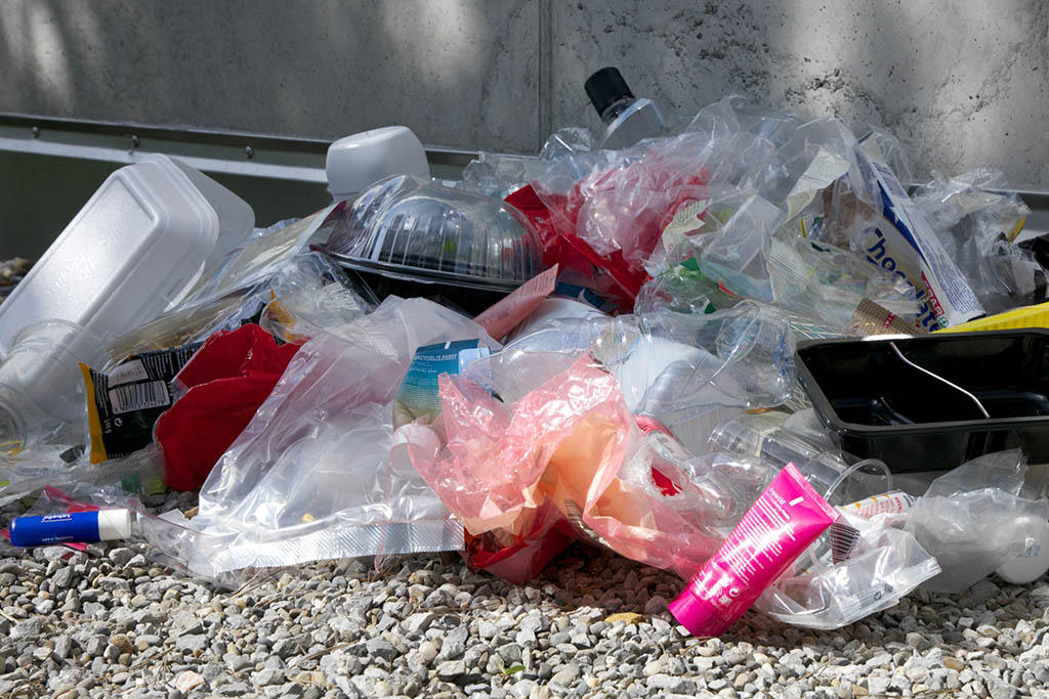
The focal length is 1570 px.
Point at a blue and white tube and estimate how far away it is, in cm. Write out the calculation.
Pixel: (72, 527)
Endpoints: (10, 532), (130, 523)
Size in the image = sqrt((130 - 10)^2 + (532 - 523)^2) = 120 px
Physical size ≈ 6.9 cm
Depth = focal length * physical size / size in the image = 1570 * 6.9 / 120 = 90.3 cm
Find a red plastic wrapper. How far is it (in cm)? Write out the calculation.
Pixel: (218, 400)
Endpoints: (168, 484), (264, 332)
Size in the image = sqrt((264 - 168)^2 + (484 - 332)^2) = 180 px
Physical size ≈ 11.5 cm
Depth = focal length * physical size / size in the image = 1570 * 11.5 / 180 = 100.3 cm
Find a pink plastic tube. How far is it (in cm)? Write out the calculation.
Pixel: (754, 554)
Endpoints: (687, 626), (813, 488)
Size in the image = sqrt((813 - 687)^2 + (626 - 488)^2) = 187 px
Physical size ≈ 9.4 cm
Depth = focal length * physical size / size in the image = 1570 * 9.4 / 187 = 78.9 cm
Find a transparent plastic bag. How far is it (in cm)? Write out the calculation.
Pixel: (577, 471)
Endpoints: (410, 448), (735, 515)
Size in the image = sqrt((735 - 410)^2 + (515 - 448)^2) = 332 px
Physical size ≈ 17.7 cm
Depth = focal length * physical size / size in the image = 1570 * 17.7 / 332 = 83.7 cm
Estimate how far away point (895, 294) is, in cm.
102.5
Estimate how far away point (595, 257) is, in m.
1.095
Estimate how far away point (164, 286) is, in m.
1.171
